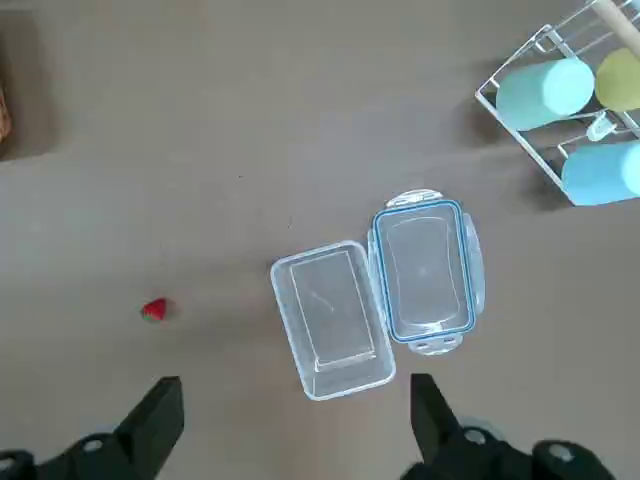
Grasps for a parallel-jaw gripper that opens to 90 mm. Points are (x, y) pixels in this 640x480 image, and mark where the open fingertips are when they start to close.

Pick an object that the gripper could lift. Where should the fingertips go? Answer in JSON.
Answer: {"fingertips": [[152, 320], [160, 296]]}

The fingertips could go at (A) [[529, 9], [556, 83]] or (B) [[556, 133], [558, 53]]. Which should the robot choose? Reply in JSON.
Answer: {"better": "B", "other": "finger_hits_object"}

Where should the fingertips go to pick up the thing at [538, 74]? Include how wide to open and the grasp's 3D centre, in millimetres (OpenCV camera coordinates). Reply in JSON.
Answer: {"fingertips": [[533, 57], [563, 128]], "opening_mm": 86, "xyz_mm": [254, -167, 430]}

